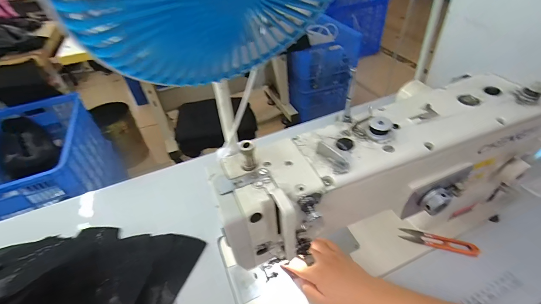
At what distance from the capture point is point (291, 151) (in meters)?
0.313

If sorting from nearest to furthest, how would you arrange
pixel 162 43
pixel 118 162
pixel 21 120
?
pixel 162 43, pixel 21 120, pixel 118 162

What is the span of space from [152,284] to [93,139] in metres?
1.141

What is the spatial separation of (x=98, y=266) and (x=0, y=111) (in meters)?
1.329

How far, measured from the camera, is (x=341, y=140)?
326mm

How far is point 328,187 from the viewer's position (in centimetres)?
28.0

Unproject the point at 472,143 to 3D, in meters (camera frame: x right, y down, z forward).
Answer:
(0.264, -0.011, 0.352)

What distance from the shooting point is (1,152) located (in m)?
1.219

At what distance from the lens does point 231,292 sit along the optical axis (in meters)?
0.423

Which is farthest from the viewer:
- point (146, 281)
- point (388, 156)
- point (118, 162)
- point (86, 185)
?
point (118, 162)

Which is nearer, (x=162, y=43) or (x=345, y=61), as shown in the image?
(x=162, y=43)

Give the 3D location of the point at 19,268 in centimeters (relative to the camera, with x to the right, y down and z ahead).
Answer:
(-31.7, 14.7, 35.7)

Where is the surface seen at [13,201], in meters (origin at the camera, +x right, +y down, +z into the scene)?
(-0.839, 0.163, 0.926)

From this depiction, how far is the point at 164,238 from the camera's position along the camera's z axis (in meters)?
0.492

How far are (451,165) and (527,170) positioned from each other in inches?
4.32

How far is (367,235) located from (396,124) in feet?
0.736

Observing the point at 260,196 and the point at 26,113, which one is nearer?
the point at 260,196

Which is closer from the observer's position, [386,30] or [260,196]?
[260,196]

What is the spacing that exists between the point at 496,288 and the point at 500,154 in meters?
0.203

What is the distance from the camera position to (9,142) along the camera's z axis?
1.232m

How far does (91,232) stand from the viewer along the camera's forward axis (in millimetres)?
519

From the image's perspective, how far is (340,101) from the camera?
1.854 metres

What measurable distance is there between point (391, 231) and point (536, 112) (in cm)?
26.7
